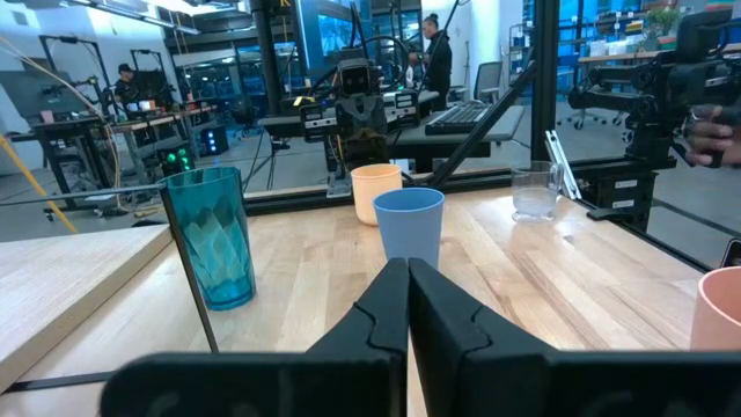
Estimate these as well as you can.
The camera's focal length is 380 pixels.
**how far left-right is the smooth blue cup at (420, 236) relative to the hand
A. left by 4 centimeters
B. right by 4 centimeters**
B

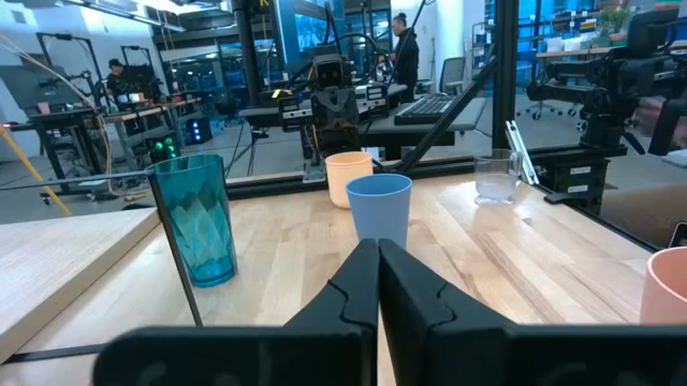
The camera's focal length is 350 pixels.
**how far left-right is the shared teal tumbler at (189, 176) relative to the hand
A. left by 19 centimeters
B. right by 19 centimeters**
A

